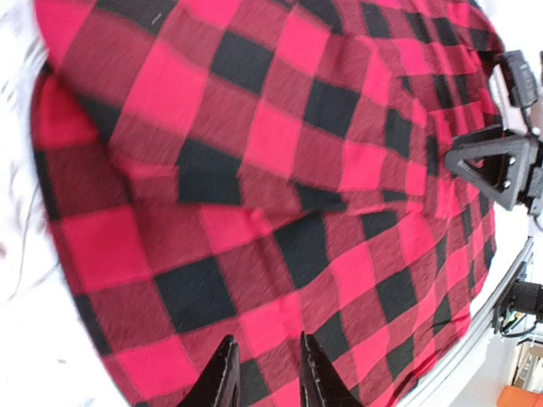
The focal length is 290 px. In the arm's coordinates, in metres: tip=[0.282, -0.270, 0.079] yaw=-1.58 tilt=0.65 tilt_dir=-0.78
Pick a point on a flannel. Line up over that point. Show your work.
Flannel: at (246, 181)
Where the gripper would land: (211, 291)
Offset right in the picture: about 0.018 m
Offset up in the picture: about 0.061 m
Picture right, in the arm's axes = (cos(yaw), sin(yaw)) = (cos(-1.58), sin(-1.58)) = (-0.009, -1.000)
Picture up, in the arm's axes = (-sin(yaw), cos(yaw)) = (1.000, -0.009)
Move = offset right * picture right + offset up * picture up = 0.018 * (-0.009, -1.000) + 0.061 * (1.000, -0.009) = (0.061, -0.019) m
New position = tip + move = (0.282, -0.270) + (0.061, -0.019) = (0.343, -0.289) m
Distance to move = sqrt(0.061^2 + (-0.019)^2) = 0.064 m
Lined up to begin with (within 0.02 m)? 0.064 >= 0.02, so no
